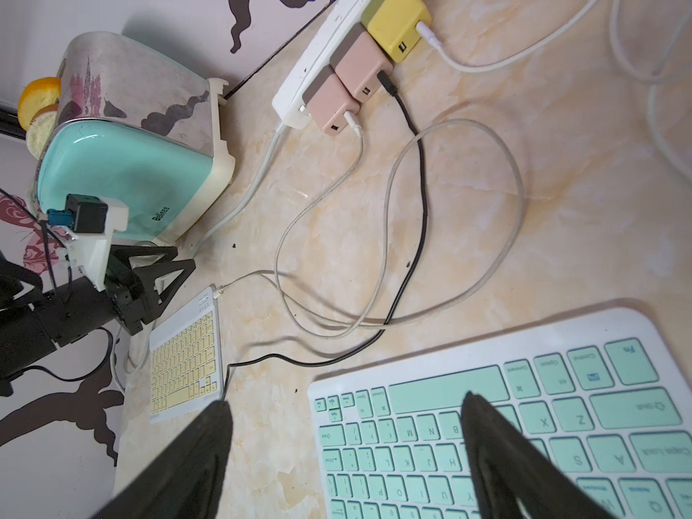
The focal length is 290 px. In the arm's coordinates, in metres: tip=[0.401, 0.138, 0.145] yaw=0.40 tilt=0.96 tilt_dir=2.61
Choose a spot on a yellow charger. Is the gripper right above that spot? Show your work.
Yellow charger: at (390, 22)
Spot straight below the gripper: (474, 373)
Error right in the image ~ -0.031 m
Error up in the image ~ 0.265 m
Image right, in the arm's axes = (cos(yaw), sin(yaw)) = (cos(0.40), sin(0.40)) = (0.921, 0.389)
Image up, in the arm's axes = (-sin(yaw), cos(yaw)) = (-0.389, 0.921)
Move = error right * image right + error up * image up = -0.031 * (0.921, 0.389) + 0.265 * (-0.389, 0.921) = (-0.132, 0.232) m
Target = tip + move = (0.401, 0.138) + (-0.132, 0.232) = (0.269, 0.370) m
Distance to move = sqrt((-0.132)**2 + 0.232**2) = 0.267 m
Lined up (within 0.02 m)? 0.267 >= 0.02, so no
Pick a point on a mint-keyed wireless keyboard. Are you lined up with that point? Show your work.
Mint-keyed wireless keyboard: at (583, 381)
Spot straight below the gripper: (474, 373)
Error right in the image ~ 0.057 m
Error up in the image ~ 0.002 m
Image right, in the arm's axes = (cos(yaw), sin(yaw)) = (cos(0.40), sin(0.40)) = (0.921, 0.389)
Image up, in the arm's axes = (-sin(yaw), cos(yaw)) = (-0.389, 0.921)
Move = error right * image right + error up * image up = 0.057 * (0.921, 0.389) + 0.002 * (-0.389, 0.921) = (0.052, 0.024) m
Target = tip + move = (0.401, 0.138) + (0.052, 0.024) = (0.453, 0.162) m
Distance to move = sqrt(0.052**2 + 0.024**2) = 0.057 m
Lined up (within 0.02 m)? 0.057 >= 0.02, so no
